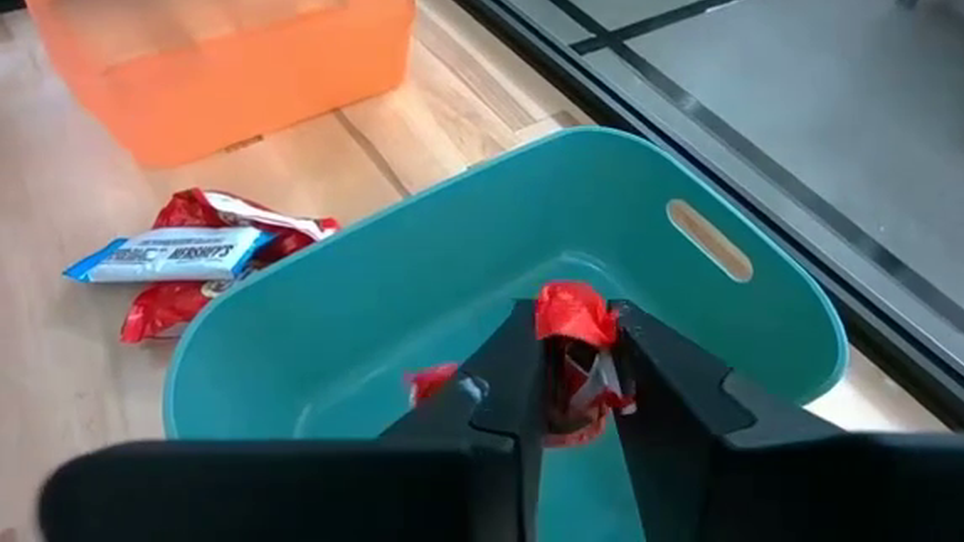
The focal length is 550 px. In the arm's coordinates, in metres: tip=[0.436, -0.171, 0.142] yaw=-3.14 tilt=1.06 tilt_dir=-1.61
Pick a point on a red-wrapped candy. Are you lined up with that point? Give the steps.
Red-wrapped candy: pixel (574, 327)
Spot straight below the gripper: (588, 327)
Offset right in the picture ≈ -0.005 m
Offset up in the picture ≈ -0.008 m
Picture right, in the arm's axes = (cos(yaw), sin(yaw)) = (cos(-3.14), sin(-3.14)) = (-1.000, -0.002)
Picture up, in the arm's axes = (-sin(yaw), cos(yaw)) = (0.002, -1.000)
Move = offset right × picture right + offset up × picture up = -0.005 × (-1.000, -0.002) + (-0.008) × (0.002, -1.000) = (0.005, 0.008) m
Target = tip + move = (0.436, -0.171) + (0.005, 0.008) = (0.441, -0.163) m
Distance to move = √(0.005² + 0.008²) = 0.009 m
Lined up (within 0.02 m)? 0.009 < 0.02, so yes
